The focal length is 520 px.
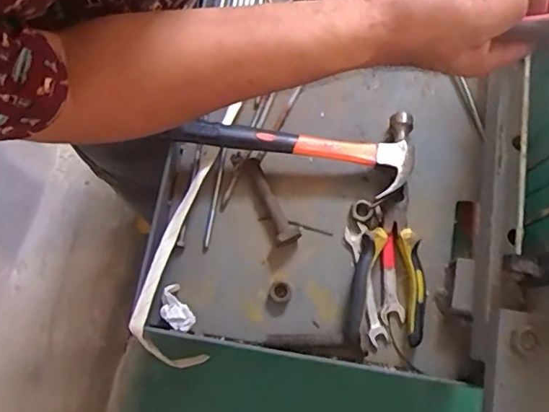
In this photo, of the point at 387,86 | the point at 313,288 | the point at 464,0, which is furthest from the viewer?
the point at 387,86

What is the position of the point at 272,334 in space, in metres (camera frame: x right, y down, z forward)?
(-0.002, 0.150, 0.603)

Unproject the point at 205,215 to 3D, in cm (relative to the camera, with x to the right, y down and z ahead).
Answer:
(-8.7, 1.2, 65.0)

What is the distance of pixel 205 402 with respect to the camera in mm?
1202

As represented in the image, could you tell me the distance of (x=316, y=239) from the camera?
2.082 feet

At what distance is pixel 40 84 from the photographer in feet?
1.09

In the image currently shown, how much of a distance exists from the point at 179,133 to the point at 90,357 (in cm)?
76.6

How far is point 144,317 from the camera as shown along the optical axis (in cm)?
58.1

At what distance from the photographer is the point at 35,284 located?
3.721 ft

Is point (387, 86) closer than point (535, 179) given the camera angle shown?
No

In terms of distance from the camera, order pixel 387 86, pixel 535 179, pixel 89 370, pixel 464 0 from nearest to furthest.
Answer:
pixel 464 0
pixel 535 179
pixel 387 86
pixel 89 370

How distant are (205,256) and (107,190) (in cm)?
75.9

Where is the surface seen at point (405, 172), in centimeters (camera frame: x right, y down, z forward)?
(15.7, -4.0, 61.9)

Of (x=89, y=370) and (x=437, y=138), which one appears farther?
(x=89, y=370)

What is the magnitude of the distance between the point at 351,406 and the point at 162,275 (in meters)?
0.76

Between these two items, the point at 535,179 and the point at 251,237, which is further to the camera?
the point at 251,237

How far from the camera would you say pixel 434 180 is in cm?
65.8

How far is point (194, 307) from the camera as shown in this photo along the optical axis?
2.023ft

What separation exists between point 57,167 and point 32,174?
0.12 m

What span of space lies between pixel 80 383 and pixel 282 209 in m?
0.78

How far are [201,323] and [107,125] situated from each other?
30.9cm

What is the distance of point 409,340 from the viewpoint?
59.2 cm

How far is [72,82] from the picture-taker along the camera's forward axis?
0.35m
